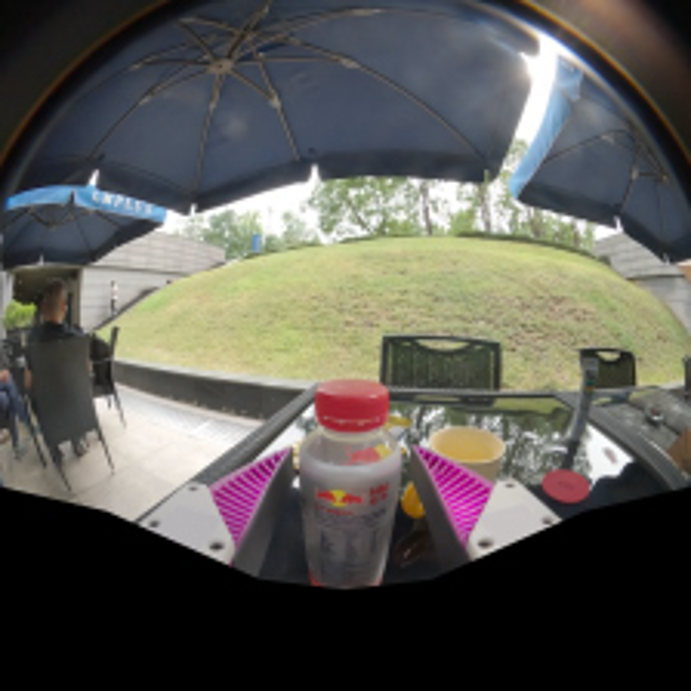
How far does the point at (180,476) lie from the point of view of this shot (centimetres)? about 120.8 centimetres
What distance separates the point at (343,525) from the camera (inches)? about 4.9 inches
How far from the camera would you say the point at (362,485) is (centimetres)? about 12.4 centimetres
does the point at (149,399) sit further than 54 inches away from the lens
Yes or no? yes
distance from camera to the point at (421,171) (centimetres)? about 146.7 centimetres
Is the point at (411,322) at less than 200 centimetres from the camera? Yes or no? no
